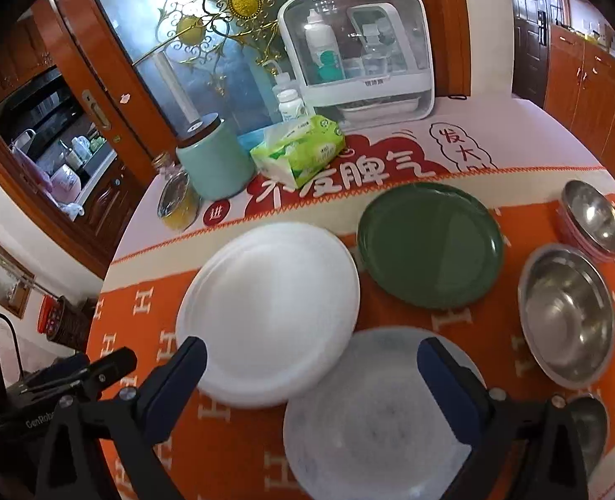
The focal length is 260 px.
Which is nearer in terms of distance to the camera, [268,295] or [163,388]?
[163,388]

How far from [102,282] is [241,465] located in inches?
51.57

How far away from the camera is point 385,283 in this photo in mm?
249

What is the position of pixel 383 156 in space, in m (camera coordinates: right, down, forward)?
(0.124, -0.155, 0.390)

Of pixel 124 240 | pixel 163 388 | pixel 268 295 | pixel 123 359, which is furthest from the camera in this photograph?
pixel 124 240

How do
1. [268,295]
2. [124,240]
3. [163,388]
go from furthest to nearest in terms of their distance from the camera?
[124,240] > [268,295] > [163,388]

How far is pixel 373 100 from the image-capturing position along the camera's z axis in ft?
1.295

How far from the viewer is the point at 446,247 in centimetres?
26.2

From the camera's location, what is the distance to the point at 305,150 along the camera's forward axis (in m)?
0.366

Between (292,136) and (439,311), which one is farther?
(292,136)

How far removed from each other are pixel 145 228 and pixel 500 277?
2.065 feet

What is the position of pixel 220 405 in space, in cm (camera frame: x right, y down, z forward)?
(-9.6, 16.8, 22.9)

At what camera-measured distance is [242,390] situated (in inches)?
8.47

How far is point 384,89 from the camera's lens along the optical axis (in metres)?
0.368

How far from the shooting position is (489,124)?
1.257ft

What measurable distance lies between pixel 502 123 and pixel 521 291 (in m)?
0.439

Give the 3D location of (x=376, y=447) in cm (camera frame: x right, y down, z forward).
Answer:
(6.0, 17.1, 16.7)

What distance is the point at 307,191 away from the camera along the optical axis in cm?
38.5

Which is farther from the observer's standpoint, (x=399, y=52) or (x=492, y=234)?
(x=399, y=52)

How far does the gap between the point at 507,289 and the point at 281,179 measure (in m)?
0.358

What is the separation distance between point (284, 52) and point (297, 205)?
37.5cm

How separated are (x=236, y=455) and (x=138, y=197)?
1.663 metres

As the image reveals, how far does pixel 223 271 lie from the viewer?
1.069 ft
